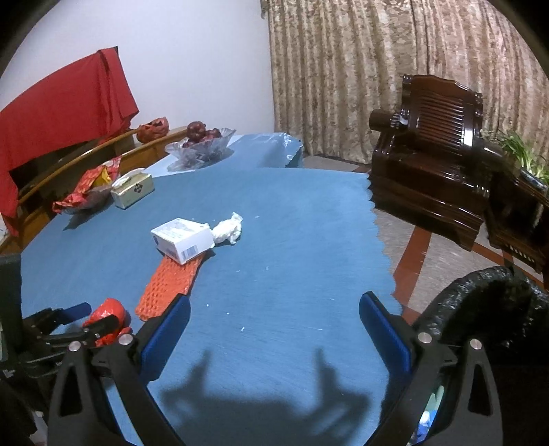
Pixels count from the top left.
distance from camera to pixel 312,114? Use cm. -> 200.9 centimeters
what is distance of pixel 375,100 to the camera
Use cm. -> 151.3 centimeters
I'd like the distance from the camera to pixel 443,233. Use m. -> 0.969 meters
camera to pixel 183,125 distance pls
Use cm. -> 156.8 centimeters
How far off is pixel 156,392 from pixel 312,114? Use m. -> 2.432 meters
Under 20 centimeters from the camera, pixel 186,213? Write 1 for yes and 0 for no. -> 0
